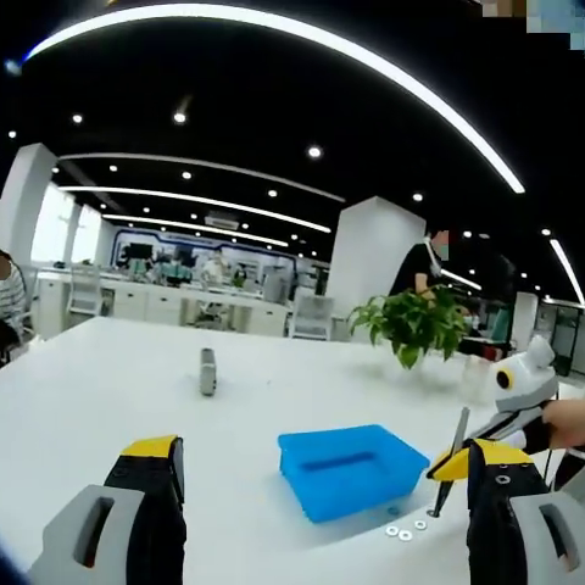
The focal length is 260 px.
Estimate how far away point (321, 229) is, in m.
5.074
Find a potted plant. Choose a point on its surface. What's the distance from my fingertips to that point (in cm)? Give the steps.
Where the fingertips would meet: at (335, 437), depth ≈ 11.6 cm
Potted plant: at (418, 326), depth ≈ 71.1 cm
Forward = object depth - fingertip depth = 71.1 - 11.6 = 59.5 cm
Right of the fingertips ≈ 25.8 cm
Down from the fingertips ≈ -3.2 cm
Total distance = √(forward² + right² + down²) = √(59.5² + 25.8² + (-3.2)²) = 64.9 cm
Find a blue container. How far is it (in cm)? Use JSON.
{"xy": [343, 472], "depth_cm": 30.7}
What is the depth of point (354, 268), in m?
3.425
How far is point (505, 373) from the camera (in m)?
0.233
